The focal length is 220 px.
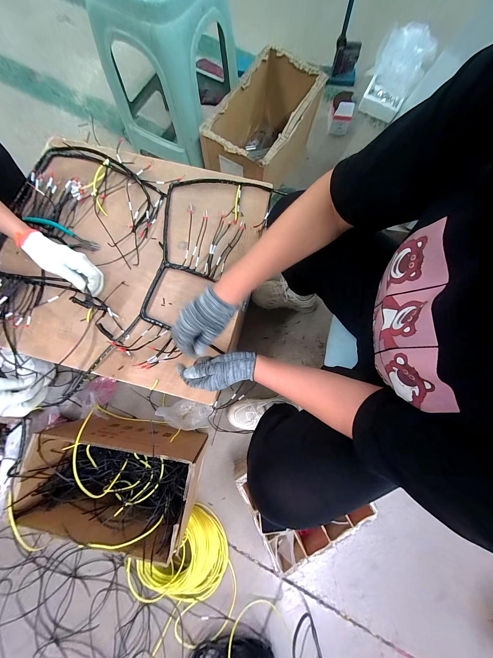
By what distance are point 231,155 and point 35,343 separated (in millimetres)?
759

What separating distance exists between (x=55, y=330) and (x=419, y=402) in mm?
701

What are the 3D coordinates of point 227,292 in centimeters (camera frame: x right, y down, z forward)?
(-2.9, -5.6, 34.4)

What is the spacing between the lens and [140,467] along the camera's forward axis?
1.970 feet

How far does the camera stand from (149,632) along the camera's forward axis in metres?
0.648

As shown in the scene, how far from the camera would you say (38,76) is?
1006mm

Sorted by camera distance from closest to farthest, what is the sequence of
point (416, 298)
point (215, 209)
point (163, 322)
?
point (416, 298) → point (163, 322) → point (215, 209)

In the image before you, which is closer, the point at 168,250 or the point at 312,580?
the point at 168,250

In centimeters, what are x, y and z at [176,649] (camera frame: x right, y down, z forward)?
(-20.0, 91.8, 63.4)

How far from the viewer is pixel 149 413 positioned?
2.508 ft

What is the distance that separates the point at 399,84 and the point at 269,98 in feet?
1.985

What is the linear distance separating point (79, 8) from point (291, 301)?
1766mm

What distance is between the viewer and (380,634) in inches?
25.17

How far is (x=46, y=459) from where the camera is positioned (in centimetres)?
56.6

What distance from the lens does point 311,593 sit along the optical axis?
664 mm

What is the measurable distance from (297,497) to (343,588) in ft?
2.284

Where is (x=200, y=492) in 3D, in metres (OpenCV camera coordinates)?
(-0.147, 0.525, 0.710)

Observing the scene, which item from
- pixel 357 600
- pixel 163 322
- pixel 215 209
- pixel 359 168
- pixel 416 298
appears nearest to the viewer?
pixel 416 298

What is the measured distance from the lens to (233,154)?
0.699 metres

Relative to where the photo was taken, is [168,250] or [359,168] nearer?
[359,168]

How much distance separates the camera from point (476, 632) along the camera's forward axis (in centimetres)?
63.9

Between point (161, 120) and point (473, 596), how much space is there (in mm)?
2068

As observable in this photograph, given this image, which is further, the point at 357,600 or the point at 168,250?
the point at 357,600
